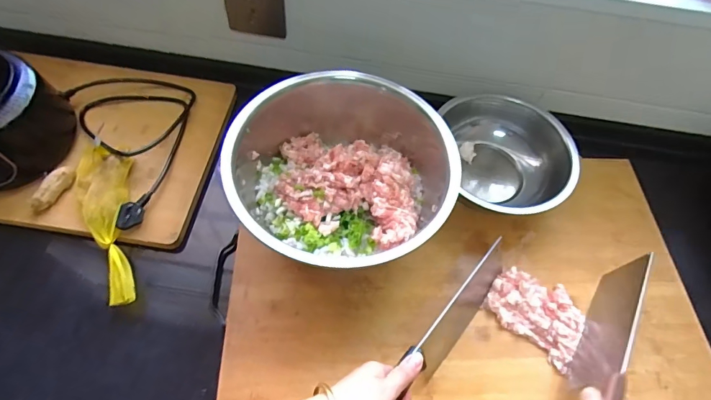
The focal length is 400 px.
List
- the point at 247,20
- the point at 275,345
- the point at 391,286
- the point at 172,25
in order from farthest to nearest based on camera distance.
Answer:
the point at 172,25 > the point at 247,20 > the point at 391,286 > the point at 275,345

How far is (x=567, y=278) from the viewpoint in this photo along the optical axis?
1.776 feet

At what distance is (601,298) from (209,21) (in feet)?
2.92

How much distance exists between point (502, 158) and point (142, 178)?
535 millimetres

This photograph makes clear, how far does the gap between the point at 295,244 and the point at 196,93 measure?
0.33 metres

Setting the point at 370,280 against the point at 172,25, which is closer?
the point at 370,280

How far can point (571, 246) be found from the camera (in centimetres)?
56.3

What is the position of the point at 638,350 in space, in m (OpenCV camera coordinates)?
(0.350, 0.186, 0.499)

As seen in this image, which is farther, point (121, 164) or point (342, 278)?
point (121, 164)

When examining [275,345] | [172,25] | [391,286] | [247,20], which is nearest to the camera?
[275,345]

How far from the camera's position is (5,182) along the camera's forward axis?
541 mm

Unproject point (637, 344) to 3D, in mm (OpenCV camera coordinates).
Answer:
(352, 181, 502)

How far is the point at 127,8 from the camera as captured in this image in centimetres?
81.8

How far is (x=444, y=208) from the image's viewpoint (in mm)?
452

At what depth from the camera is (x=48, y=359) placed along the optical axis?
47.6 centimetres

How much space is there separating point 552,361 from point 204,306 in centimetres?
42.8

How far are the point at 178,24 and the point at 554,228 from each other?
0.84 metres

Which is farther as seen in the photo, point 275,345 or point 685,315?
point 685,315

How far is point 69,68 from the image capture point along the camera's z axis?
0.60m

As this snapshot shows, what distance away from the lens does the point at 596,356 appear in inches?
18.51

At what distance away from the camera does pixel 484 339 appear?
49.4 centimetres

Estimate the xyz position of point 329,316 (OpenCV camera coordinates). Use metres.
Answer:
(-0.031, 0.143, 0.495)

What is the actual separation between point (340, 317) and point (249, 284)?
0.397 feet
